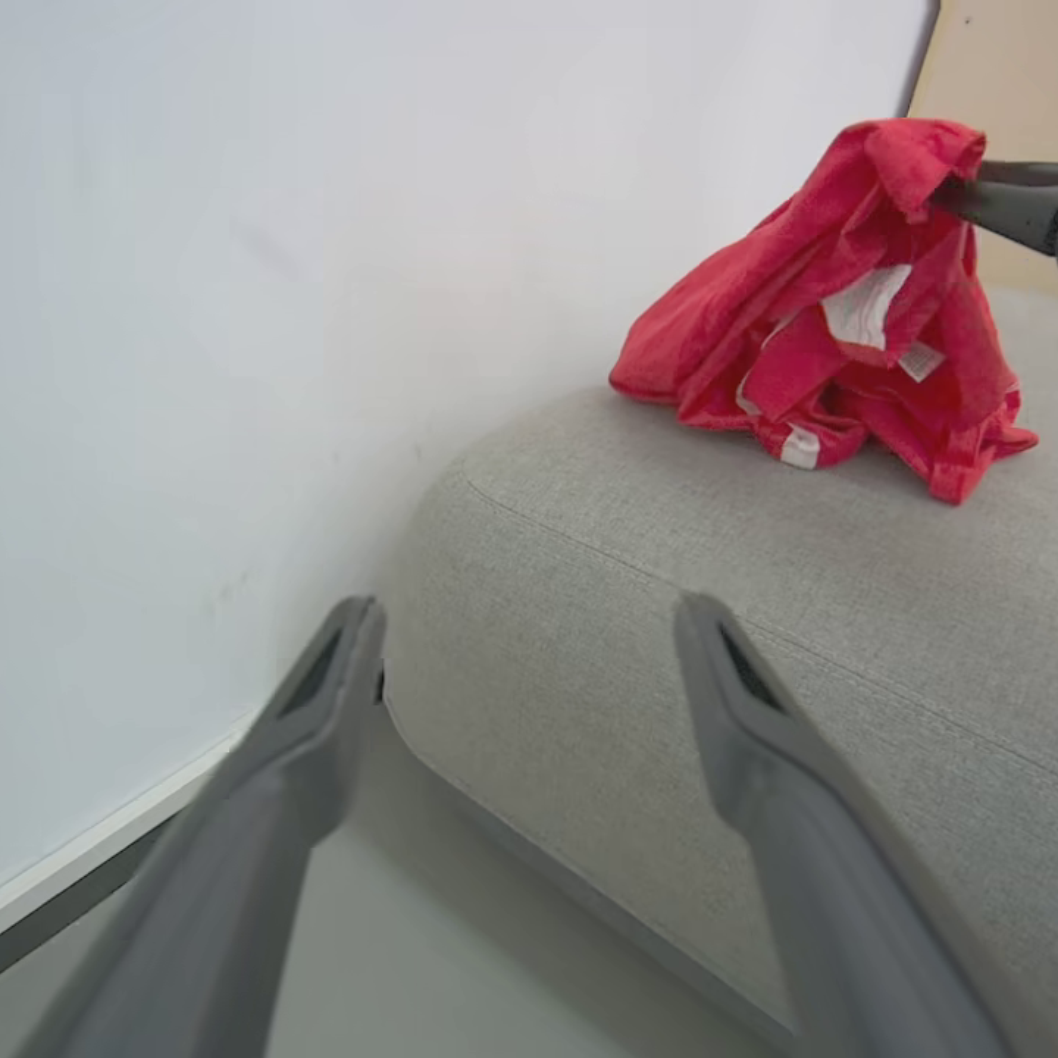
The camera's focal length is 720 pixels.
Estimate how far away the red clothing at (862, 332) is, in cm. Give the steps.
Actual size ≈ 19.5 cm
Endpoints: (763, 222), (986, 468)
Apparent size = √((986 − 763)² + (468 − 222)²) = 332 px
Distance from the camera = focal length × actual size ÷ apparent size = 720 × 19.5 ÷ 332 = 42.3 cm
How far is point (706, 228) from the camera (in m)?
0.912
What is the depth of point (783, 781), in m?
0.078
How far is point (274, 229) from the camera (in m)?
0.445
